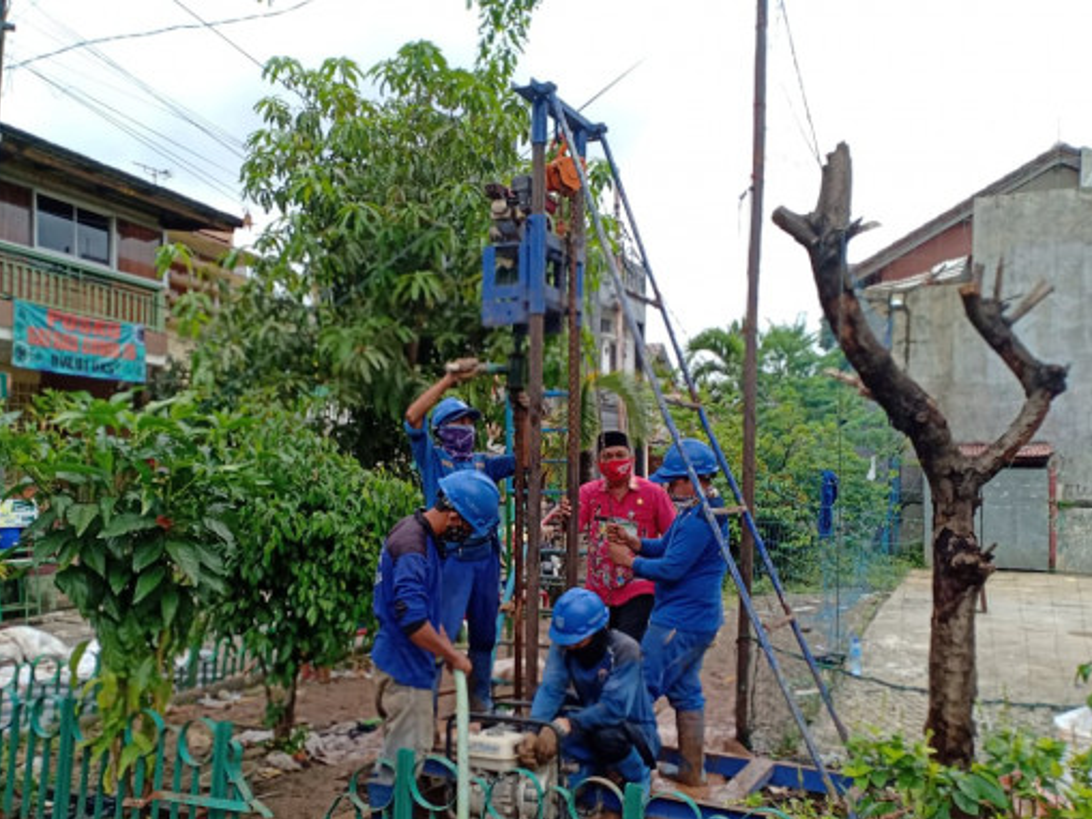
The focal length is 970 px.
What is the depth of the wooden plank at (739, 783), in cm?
510.2
